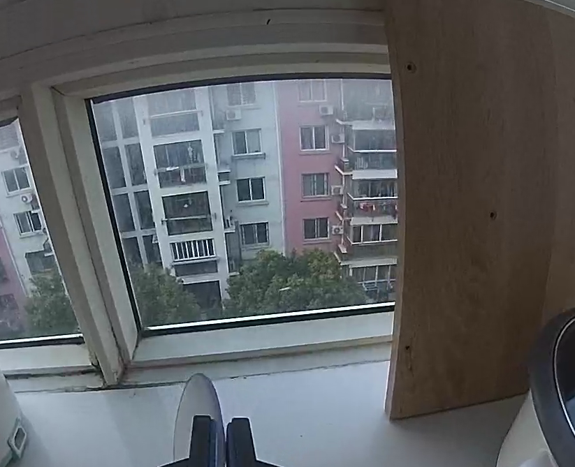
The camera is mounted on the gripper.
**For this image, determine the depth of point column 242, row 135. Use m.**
0.42 m

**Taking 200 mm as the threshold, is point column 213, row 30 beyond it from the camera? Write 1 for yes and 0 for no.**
1

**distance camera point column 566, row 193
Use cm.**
37 cm

